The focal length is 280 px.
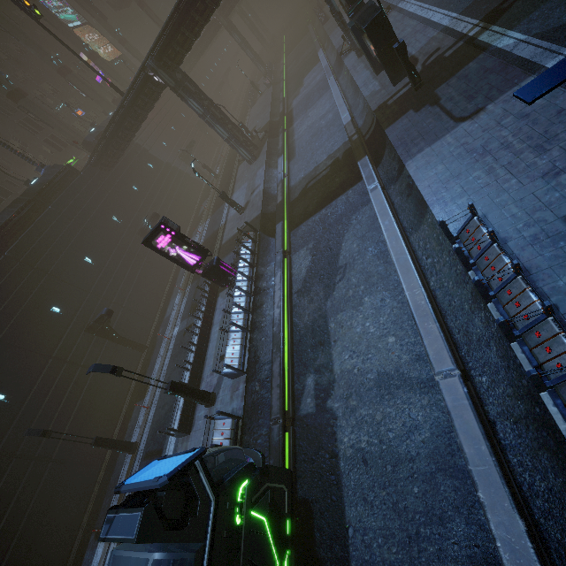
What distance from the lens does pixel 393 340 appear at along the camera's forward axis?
10.3 m

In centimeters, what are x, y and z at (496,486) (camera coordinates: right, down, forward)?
(465, 443, 616)

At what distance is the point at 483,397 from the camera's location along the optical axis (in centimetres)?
763

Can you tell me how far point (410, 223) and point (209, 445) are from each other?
43.9 ft

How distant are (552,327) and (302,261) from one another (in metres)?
12.0

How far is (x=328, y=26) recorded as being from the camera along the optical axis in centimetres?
3775

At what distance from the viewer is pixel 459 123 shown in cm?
1187

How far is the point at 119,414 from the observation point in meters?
21.9

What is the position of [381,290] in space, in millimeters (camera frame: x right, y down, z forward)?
(4105, 313, 11781)

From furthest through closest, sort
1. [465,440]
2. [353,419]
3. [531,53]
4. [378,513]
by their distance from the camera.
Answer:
[531,53], [353,419], [378,513], [465,440]

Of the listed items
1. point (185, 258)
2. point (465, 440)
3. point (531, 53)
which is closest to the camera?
point (465, 440)

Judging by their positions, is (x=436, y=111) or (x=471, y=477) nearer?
(x=471, y=477)

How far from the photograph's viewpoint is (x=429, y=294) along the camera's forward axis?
10008mm

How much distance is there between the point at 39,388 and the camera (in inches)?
744

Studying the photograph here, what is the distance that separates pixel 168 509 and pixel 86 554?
15706 millimetres

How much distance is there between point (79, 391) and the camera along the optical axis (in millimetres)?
20422

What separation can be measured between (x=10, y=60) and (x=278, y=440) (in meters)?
63.5

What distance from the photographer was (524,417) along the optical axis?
261 inches

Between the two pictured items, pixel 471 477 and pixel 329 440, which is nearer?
pixel 471 477

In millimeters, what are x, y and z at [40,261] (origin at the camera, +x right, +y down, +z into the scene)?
(-19207, -1714, 22391)

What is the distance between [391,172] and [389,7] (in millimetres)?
20372

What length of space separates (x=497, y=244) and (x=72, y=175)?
3547 centimetres

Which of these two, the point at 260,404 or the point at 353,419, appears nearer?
the point at 353,419
